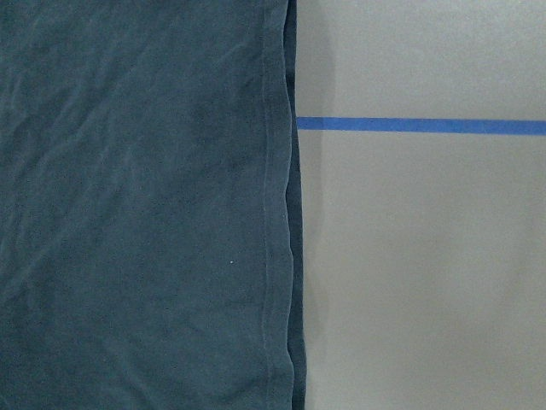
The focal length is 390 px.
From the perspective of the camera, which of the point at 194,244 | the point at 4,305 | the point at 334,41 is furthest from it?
the point at 4,305

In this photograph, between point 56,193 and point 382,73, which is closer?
point 382,73

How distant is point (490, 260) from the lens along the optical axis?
27.5 centimetres

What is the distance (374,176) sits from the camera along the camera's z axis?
29.3 centimetres

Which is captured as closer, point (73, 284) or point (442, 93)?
point (442, 93)

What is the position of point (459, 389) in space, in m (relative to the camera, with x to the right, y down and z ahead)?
(0.133, 0.134, 0.283)

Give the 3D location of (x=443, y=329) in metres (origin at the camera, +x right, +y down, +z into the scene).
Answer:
(0.122, 0.091, 0.285)

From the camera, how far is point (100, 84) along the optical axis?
35.5 cm

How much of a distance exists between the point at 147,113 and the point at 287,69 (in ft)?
0.426

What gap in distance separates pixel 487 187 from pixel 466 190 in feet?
0.045

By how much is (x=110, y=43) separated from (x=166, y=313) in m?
0.245

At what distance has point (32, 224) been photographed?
0.382 meters

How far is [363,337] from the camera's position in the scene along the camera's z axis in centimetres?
30.1

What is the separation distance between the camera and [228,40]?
12.39 inches

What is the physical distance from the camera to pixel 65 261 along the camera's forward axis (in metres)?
0.372

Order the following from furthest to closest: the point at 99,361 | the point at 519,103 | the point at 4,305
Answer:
the point at 4,305 > the point at 99,361 > the point at 519,103

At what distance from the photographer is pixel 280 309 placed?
0.312 meters

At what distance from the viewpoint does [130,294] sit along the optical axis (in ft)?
1.160

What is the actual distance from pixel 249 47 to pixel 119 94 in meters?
0.128

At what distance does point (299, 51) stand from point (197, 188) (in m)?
0.137

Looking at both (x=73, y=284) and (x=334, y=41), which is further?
(x=73, y=284)

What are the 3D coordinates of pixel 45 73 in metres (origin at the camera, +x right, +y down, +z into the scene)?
(-0.215, -0.123, 0.371)

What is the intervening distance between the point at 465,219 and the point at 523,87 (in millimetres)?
96
